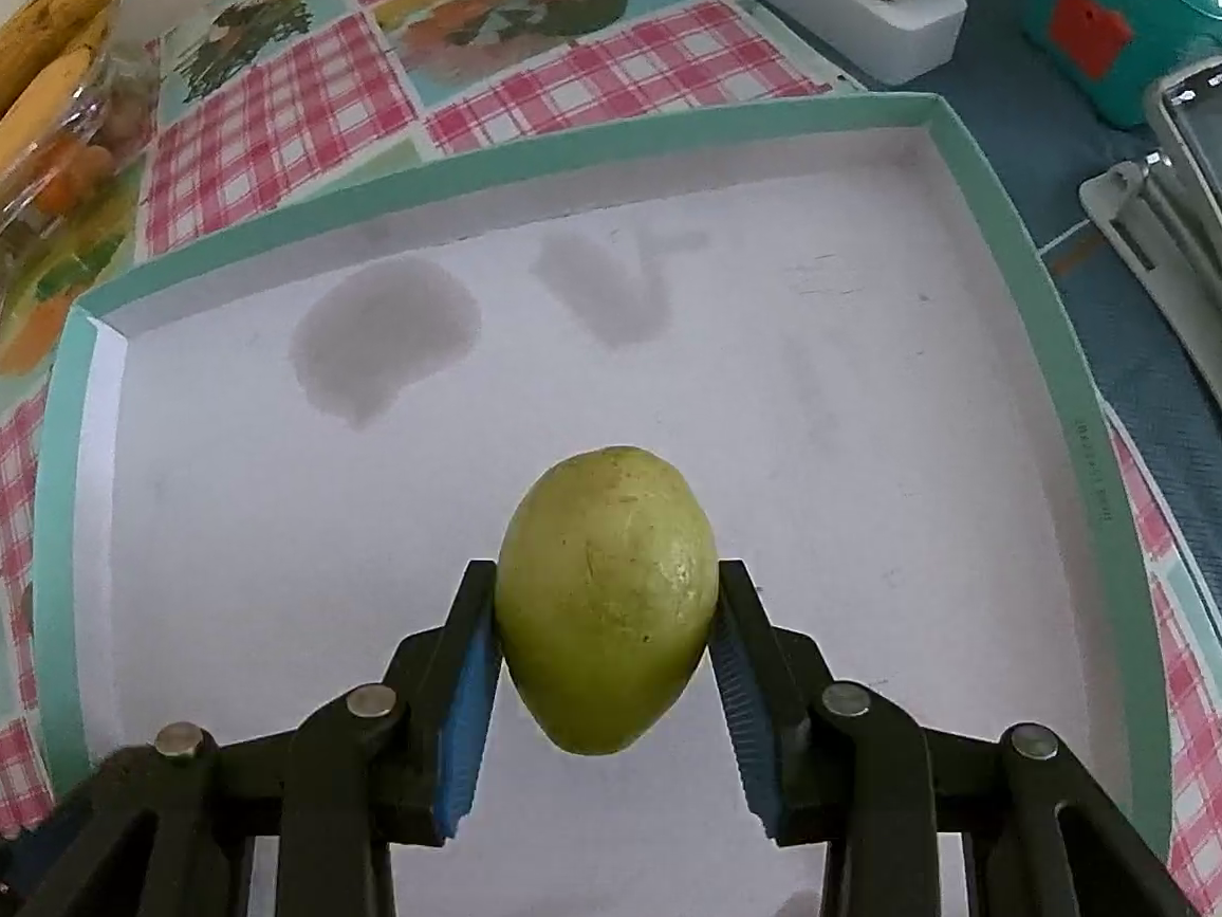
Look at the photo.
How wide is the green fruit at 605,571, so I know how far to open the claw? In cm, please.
3.5 cm

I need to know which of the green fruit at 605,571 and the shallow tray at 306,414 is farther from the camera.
The shallow tray

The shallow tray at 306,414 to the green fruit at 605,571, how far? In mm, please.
121 mm

